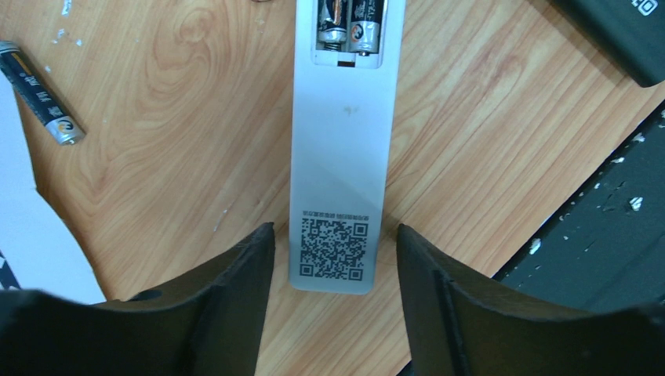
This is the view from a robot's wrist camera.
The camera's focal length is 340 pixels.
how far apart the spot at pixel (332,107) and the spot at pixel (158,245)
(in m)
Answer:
0.107 m
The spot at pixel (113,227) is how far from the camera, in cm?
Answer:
15.6 cm
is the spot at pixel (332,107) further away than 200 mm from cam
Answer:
no
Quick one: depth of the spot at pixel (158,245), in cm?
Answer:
15.8 cm
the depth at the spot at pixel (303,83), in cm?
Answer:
11.5 cm
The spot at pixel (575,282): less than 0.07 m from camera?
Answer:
no
